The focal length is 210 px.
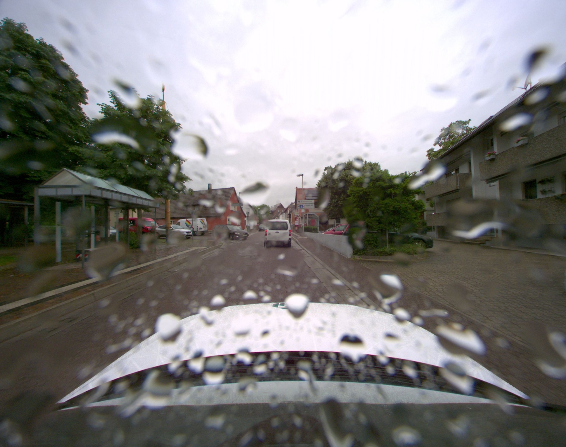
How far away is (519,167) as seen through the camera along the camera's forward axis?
34.5 ft

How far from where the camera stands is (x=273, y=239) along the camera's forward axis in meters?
13.2

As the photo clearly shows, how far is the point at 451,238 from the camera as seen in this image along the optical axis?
20396mm

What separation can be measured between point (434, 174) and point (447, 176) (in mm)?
1177

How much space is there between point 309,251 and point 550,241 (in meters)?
12.1

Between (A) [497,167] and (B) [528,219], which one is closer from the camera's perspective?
(B) [528,219]

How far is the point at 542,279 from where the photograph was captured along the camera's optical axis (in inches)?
195

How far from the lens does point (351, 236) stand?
349 inches

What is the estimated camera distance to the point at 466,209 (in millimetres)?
15768

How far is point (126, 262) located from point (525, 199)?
66.3 ft

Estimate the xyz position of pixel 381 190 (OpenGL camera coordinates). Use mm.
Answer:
(3685, 1237, -8281)

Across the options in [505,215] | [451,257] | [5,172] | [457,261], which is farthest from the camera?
[5,172]

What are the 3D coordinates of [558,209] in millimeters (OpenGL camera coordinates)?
(11001, 523, -8598)

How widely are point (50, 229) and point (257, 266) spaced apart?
2795cm

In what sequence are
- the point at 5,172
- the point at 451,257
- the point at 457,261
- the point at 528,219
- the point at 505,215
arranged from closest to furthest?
the point at 457,261 → the point at 451,257 → the point at 528,219 → the point at 505,215 → the point at 5,172

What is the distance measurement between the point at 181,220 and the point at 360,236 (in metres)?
28.6

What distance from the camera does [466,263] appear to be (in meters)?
7.15

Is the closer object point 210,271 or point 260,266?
point 210,271

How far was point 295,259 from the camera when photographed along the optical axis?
8943 millimetres

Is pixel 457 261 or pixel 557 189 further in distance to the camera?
pixel 557 189

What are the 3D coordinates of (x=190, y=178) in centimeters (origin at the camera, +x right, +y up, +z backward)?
(-578, 256, -1267)

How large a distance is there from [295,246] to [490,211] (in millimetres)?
11723

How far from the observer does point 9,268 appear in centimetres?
678
